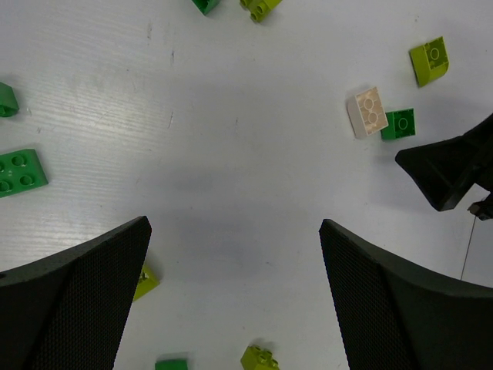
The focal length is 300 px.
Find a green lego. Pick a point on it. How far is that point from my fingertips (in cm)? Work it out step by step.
Where the fingertips would meet: at (233, 222), depth: about 14.9 cm
Green lego: at (430, 58), depth: about 34.8 cm
Forward = object depth - fingertip depth = 34.8 - 14.9 = 19.9 cm
Right of the fingertips: about 22.2 cm
Down from the fingertips: about -16.8 cm
Total distance = sqrt(forward^2 + right^2 + down^2) = sqrt(19.9^2 + 22.2^2 + (-16.8)^2) = 34.2 cm
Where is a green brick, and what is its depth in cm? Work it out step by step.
Position in the image: (21, 169)
Opposite edges: (14, 151), (24, 190)
Span in pixels = sqrt((24 - 14)^2 + (190 - 151)^2) = 40 px
Actual span: about 3.1 cm
Depth = focal length * actual span / span in pixels = 300 * 3.1 / 40 = 23.2 cm
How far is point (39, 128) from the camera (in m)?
0.251
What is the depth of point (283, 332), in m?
0.349
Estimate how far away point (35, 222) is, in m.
0.257
